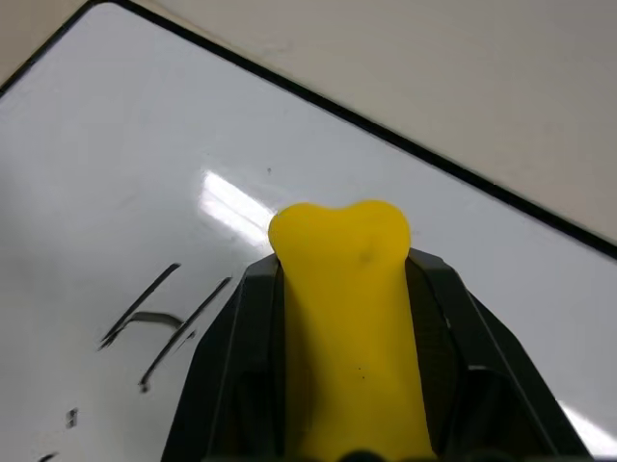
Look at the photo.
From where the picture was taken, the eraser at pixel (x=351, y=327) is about 0.086 m away.
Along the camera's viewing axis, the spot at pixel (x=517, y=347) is 0.067 m out.
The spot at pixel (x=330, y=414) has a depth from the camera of 0.082 m.
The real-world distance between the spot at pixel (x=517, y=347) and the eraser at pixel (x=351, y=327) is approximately 0.033 m.
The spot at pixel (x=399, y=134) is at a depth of 0.131 m.
